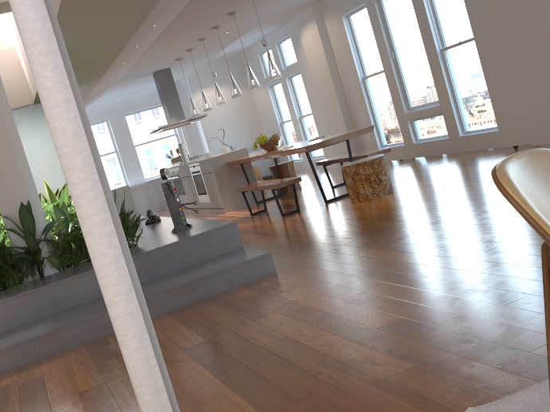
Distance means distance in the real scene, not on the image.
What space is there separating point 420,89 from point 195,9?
348 centimetres

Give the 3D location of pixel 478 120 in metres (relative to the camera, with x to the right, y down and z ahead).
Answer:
(2.51, -1.06, 8.78)

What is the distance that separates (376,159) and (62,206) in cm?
317

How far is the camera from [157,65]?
11.5 metres

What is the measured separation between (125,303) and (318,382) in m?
1.12

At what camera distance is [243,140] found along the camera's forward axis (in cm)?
1497

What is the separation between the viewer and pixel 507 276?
3407 mm

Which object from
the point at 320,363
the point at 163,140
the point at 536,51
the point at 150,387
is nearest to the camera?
the point at 150,387

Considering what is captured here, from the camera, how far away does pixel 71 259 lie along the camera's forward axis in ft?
18.7

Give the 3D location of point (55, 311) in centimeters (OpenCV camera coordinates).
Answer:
(-160, 77, 506)

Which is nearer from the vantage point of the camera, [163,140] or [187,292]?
[187,292]

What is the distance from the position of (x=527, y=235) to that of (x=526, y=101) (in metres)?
4.02

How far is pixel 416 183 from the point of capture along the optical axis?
24.5 ft

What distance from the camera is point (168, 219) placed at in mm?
7521

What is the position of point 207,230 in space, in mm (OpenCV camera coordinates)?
(-529, 192, 5494)

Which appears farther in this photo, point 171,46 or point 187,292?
point 171,46

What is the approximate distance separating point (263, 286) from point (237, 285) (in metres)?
0.32

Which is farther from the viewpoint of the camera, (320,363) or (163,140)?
(163,140)

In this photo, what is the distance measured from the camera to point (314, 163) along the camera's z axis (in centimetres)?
1330

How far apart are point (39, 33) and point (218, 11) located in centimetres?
686

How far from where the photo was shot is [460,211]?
17.4 ft

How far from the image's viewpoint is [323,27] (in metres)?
11.3

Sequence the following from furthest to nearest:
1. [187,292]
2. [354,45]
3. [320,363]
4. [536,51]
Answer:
[354,45], [536,51], [187,292], [320,363]
